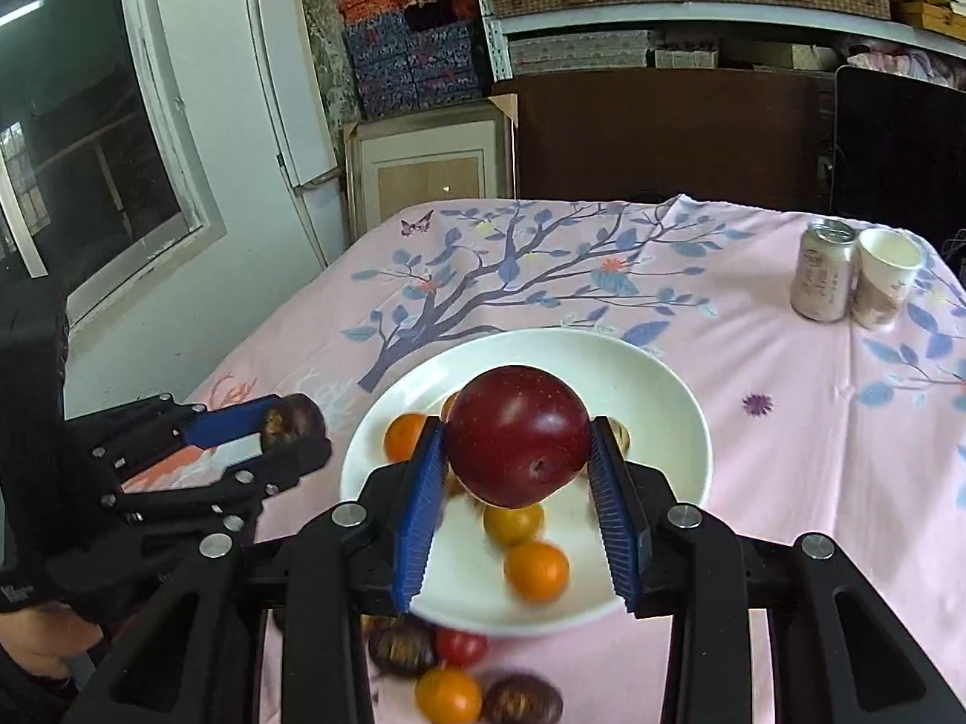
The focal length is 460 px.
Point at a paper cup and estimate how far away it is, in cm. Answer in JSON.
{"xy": [889, 255], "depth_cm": 32.3}
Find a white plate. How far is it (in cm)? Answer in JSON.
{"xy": [621, 383], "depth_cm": 35.4}
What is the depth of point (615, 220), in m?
0.603
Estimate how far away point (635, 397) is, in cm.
34.0
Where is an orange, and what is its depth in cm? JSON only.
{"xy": [534, 567], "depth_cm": 22.2}
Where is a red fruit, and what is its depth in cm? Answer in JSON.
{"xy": [517, 426], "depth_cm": 10.9}
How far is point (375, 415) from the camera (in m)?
0.347
